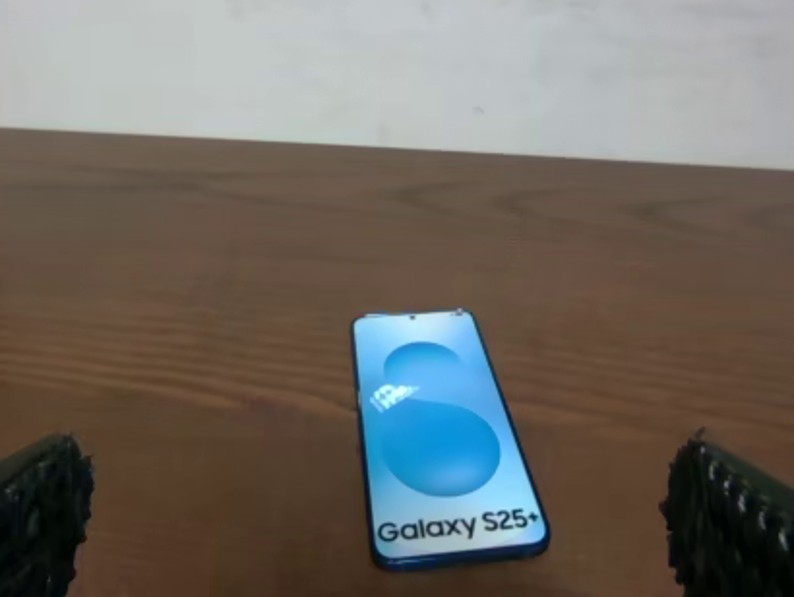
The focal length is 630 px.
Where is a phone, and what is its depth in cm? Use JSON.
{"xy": [454, 508], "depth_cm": 27.1}
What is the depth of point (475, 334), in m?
0.371
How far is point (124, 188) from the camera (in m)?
0.541
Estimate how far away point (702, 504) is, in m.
0.087
